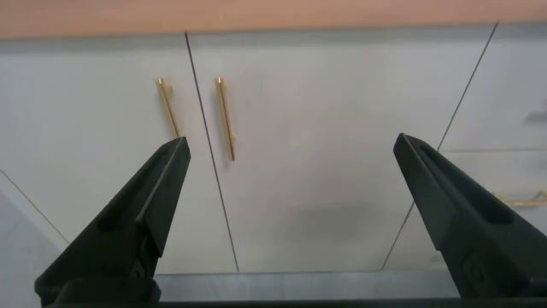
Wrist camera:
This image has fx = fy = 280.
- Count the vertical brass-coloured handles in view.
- There are two vertical brass-coloured handles.
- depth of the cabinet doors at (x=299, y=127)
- I'd say 17.8 in.
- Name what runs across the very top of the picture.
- A light brown countertop edge.
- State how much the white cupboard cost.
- Can't tell its cost from the photo.
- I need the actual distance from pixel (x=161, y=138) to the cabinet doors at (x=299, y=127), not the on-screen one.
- Estimated: 9.1 in.
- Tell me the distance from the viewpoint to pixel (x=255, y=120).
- Roughly 17.4 in from the viewpoint.
